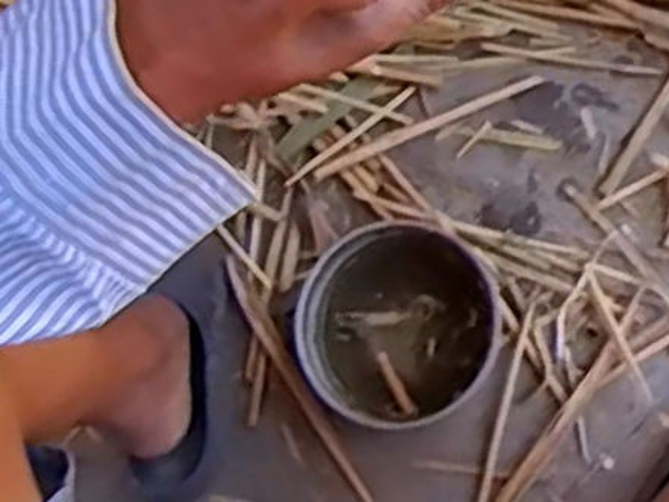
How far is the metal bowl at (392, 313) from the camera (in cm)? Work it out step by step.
Endpoints: (396, 221), (396, 431)
Real size ≈ 17.4 cm
Size in pixels = 431 - 221 = 210 px
Focal length ≈ 1040 px
Depth = focal length * real size / size in pixels = 1040 * 17.4 / 210 = 86.2 cm
